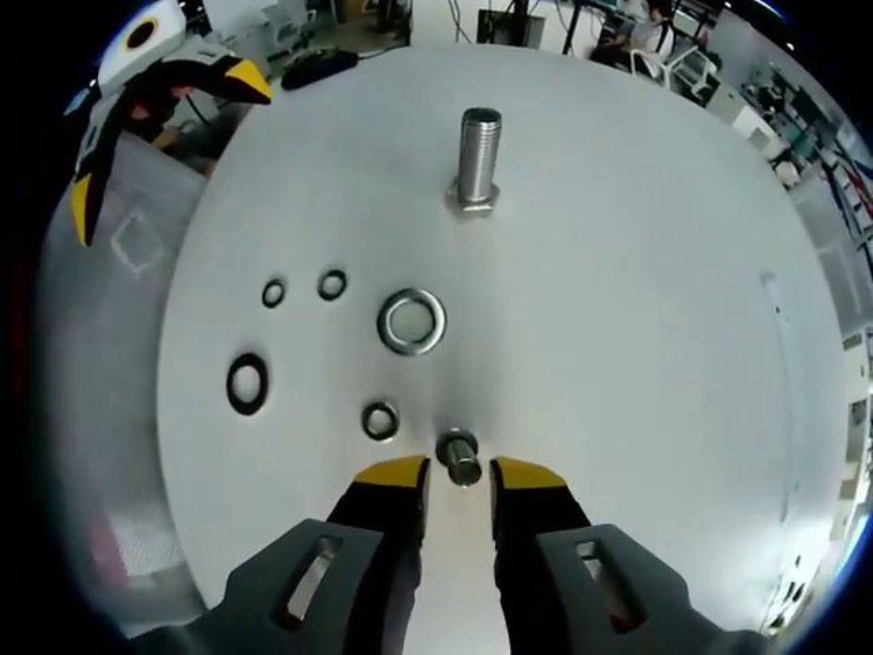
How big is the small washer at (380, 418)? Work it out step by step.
Actual span ~ 1.9 cm
Edge pixels: (380, 401), (380, 440)
Apparent span = 440 - 401 = 39 px
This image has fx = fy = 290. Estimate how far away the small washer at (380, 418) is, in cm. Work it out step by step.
Depth = focal length * actual span / apparent span = 290 * 1.9 / 39 = 14.1 cm
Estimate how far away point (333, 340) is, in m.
0.144
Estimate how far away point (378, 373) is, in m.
0.139
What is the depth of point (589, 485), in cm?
12.1
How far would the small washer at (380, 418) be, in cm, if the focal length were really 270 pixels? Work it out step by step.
Depth = focal length * actual span / apparent span = 270 * 1.9 / 39 = 13.2 cm
